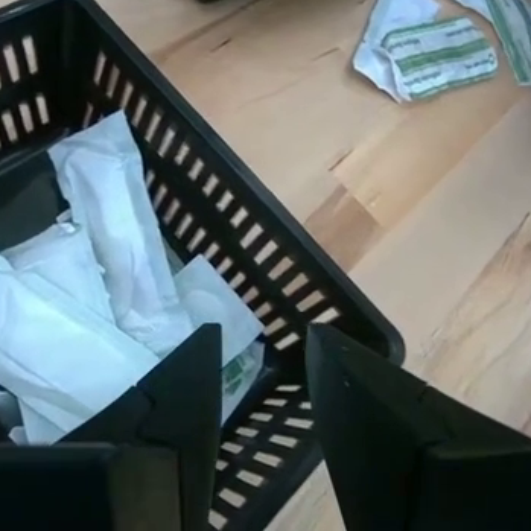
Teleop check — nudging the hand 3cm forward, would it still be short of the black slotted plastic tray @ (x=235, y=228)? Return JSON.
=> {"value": true}
